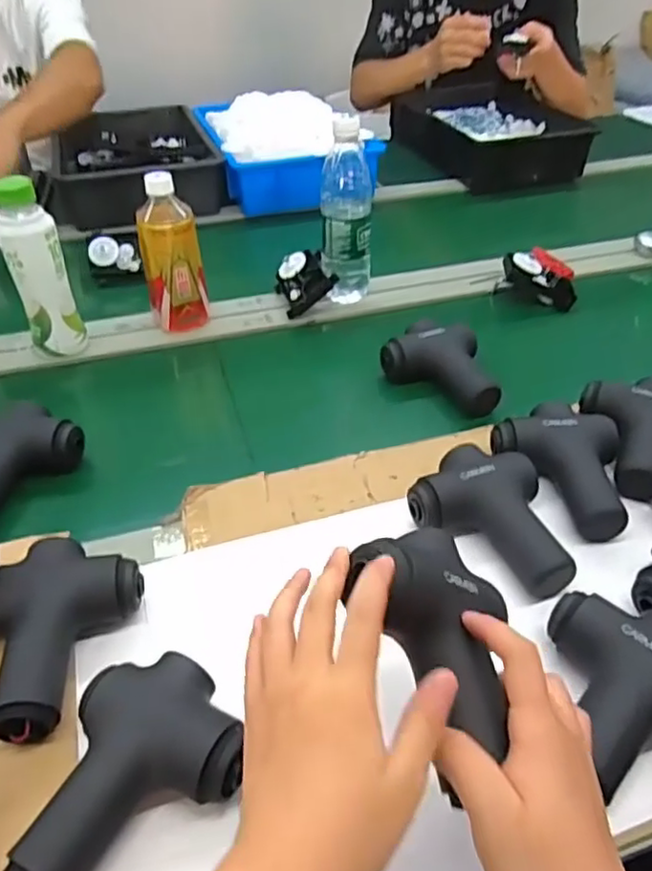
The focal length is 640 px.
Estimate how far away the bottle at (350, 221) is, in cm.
81.5
